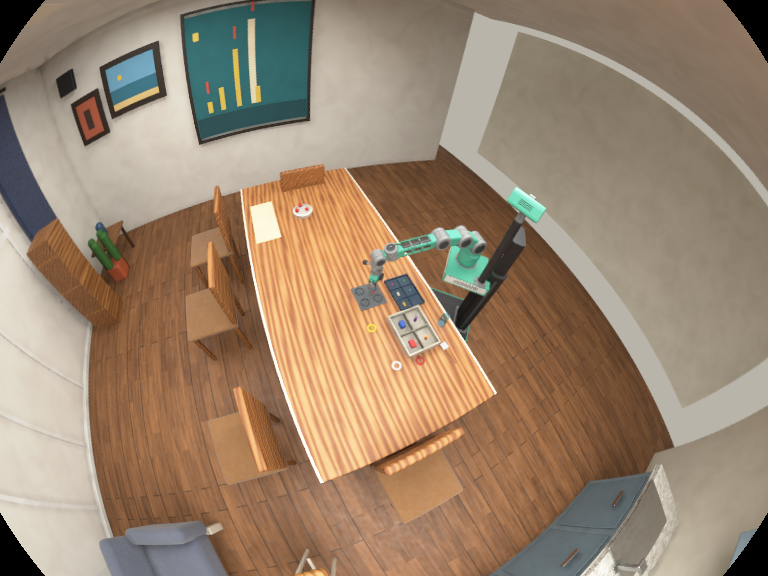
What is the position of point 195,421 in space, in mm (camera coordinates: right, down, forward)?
(-1564, 1108, 1646)

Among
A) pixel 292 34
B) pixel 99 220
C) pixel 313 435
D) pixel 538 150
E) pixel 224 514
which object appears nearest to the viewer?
pixel 313 435

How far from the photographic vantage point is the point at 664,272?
7.810 feet

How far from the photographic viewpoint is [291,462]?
1486 mm

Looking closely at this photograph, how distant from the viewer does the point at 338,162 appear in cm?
382.3

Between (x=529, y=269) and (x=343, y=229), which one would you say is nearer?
(x=343, y=229)

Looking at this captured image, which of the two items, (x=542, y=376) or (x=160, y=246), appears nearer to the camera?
(x=542, y=376)

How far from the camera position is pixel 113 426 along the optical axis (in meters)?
1.34

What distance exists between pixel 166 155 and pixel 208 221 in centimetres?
112.3

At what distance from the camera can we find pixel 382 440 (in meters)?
1.21

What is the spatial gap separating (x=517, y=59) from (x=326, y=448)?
6123 millimetres

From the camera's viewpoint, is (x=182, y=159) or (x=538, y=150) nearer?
(x=182, y=159)

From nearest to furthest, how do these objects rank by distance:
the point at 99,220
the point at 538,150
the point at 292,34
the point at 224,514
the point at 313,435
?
the point at 313,435, the point at 224,514, the point at 292,34, the point at 99,220, the point at 538,150

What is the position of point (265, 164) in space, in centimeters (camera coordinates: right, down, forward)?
(-167.7, -174.8, 326.6)

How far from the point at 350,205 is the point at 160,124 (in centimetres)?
271.8

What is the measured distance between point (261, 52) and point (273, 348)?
3.14m

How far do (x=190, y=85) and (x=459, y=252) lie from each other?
336.4 cm

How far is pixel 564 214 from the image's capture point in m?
3.87

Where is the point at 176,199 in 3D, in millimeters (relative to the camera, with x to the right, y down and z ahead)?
(-2957, -1261, 2875)

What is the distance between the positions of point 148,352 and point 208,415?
975 mm

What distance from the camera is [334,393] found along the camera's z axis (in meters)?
1.33

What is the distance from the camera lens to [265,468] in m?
0.89

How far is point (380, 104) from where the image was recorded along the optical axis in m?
3.27
